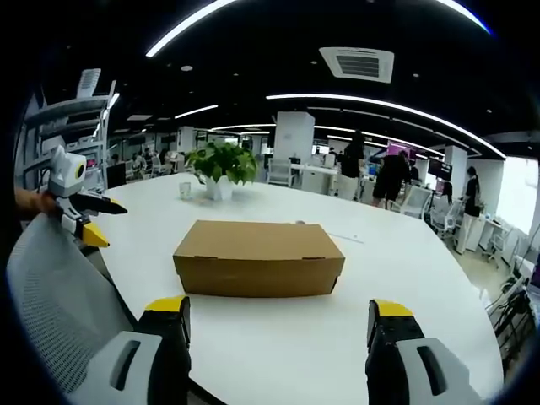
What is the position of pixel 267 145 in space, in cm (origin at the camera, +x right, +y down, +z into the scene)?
(-32.0, -236.4, 557.0)

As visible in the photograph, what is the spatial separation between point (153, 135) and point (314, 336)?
7.028 meters

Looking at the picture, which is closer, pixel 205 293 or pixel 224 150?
pixel 205 293

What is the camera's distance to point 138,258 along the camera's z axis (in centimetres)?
35.0

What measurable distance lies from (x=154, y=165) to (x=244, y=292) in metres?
5.647

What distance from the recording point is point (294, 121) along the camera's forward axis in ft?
17.066

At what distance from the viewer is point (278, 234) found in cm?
36.3

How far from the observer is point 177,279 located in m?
0.319

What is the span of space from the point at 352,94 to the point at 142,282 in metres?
4.438

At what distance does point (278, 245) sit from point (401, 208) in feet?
8.914

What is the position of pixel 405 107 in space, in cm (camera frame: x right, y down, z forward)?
(291.3, -249.9, 270.4)

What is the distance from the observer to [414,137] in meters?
4.642

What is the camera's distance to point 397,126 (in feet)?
14.460

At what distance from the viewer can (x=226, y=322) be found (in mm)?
245

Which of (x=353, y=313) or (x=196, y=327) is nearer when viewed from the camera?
(x=196, y=327)

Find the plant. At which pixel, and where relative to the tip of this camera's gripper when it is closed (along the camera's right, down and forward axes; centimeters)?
(221, 167), offset (-27.1, -28.5, 64.8)

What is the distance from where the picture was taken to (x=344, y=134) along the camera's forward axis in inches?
215.97

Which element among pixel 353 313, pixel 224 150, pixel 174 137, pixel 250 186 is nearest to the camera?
pixel 353 313
